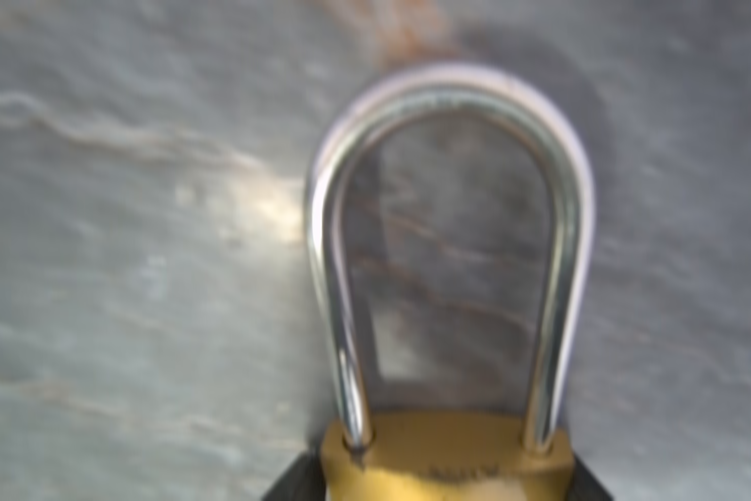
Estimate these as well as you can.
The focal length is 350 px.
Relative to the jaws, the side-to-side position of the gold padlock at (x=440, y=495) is 0.004 meters right.
